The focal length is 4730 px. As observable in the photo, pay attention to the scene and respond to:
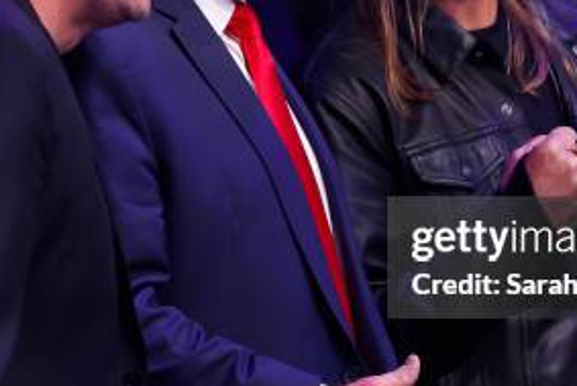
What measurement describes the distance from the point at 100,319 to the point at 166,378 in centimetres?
23

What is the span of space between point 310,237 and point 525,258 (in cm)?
59

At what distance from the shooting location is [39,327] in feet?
20.6

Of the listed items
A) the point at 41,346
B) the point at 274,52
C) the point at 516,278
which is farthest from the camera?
the point at 274,52

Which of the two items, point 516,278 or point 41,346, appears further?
point 516,278

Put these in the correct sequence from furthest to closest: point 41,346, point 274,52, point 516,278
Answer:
point 274,52, point 516,278, point 41,346

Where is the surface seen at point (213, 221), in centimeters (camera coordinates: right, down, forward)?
(-11, 4, 673)

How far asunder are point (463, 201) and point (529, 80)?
1.07ft

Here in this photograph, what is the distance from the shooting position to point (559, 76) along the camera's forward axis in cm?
774

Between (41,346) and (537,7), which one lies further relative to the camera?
(537,7)

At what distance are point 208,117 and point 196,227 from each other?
20cm

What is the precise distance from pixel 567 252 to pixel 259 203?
0.82m

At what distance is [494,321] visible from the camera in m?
7.41

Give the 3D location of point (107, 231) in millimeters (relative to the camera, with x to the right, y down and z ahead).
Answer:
(-243, 52, 6346)

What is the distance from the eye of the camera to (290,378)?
21.6 feet

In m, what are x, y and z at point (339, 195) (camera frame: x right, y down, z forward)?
(0.08, 0.00, 7.20)

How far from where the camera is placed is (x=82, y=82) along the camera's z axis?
265 inches

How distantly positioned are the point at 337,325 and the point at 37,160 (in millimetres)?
946

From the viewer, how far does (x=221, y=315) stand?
22.2 ft

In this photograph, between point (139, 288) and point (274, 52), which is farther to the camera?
point (274, 52)

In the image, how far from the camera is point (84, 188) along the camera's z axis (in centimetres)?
627

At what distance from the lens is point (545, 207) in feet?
23.7

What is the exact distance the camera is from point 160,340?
256 inches
